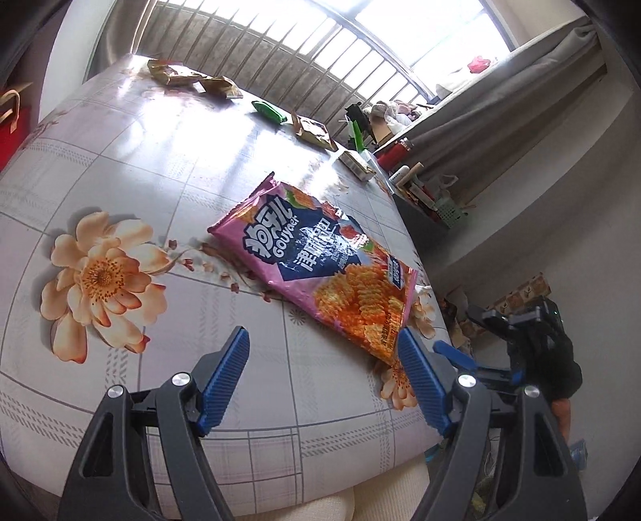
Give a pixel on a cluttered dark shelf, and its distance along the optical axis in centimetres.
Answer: (425, 196), 112.0 centimeters
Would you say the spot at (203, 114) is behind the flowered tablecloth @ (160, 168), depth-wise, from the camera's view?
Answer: Yes
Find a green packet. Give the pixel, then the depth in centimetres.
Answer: (269, 110), 37.9 centimeters
